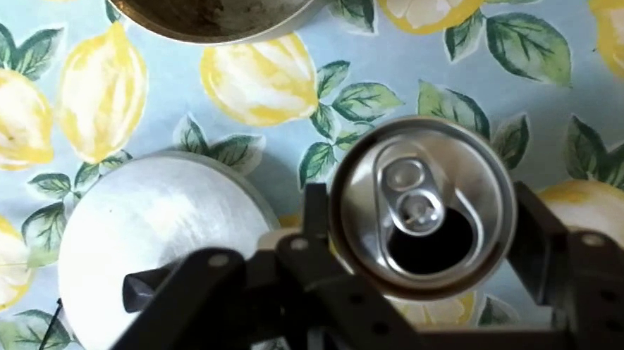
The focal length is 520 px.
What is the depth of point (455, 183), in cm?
14.6
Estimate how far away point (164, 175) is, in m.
0.316
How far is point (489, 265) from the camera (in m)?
0.144
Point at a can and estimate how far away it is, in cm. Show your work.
Position in the image: (421, 192)
Edges: (329, 209), (516, 209)
Size in pixels = 516 - 329 = 187 px
Physical size ≈ 5.3 cm
Distance = focal length · physical size / size in pixels = 520 · 5.3 / 187 = 14.7 cm
